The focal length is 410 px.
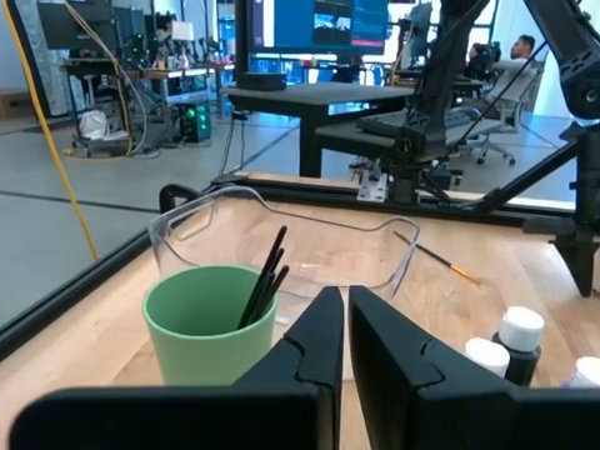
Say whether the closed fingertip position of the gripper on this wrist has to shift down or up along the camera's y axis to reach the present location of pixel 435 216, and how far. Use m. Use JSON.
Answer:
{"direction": "up", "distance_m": 0.035}

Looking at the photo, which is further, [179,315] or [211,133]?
[211,133]

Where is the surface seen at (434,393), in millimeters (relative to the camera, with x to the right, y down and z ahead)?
(18, 23, 55)

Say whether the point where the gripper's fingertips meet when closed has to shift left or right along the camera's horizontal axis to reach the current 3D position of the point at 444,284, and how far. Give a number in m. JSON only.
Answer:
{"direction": "right", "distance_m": 0.178}

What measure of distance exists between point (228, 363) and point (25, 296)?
2.107 m

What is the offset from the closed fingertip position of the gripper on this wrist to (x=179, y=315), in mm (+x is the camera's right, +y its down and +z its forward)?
(-97, 45, 180)

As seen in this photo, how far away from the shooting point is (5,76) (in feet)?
18.313

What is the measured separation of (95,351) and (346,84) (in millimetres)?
1441

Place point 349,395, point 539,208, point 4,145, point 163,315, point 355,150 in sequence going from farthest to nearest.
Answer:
point 4,145 → point 355,150 → point 539,208 → point 349,395 → point 163,315

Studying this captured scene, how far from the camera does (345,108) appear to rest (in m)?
1.251

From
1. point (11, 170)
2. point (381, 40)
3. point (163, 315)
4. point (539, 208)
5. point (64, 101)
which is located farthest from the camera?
point (64, 101)

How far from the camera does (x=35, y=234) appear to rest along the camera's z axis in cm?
254.0

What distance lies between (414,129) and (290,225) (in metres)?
0.266

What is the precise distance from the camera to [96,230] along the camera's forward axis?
2.637m

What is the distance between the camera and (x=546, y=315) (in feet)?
1.538

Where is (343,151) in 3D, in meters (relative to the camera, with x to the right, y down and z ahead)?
(0.121, -0.205, 1.141)

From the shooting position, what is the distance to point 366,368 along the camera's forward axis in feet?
0.275

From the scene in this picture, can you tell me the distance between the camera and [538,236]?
0.675 metres

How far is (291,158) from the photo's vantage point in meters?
4.114

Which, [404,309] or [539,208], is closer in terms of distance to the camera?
[404,309]

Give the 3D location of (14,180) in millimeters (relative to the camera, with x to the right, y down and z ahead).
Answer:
(-2439, -379, 3449)

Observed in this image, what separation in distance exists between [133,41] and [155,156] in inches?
52.10

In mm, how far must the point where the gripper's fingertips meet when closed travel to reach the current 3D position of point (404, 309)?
389

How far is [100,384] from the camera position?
35.4cm

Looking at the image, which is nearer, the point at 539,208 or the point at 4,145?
the point at 539,208

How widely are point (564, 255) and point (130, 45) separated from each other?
4931mm

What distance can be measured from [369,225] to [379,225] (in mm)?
17
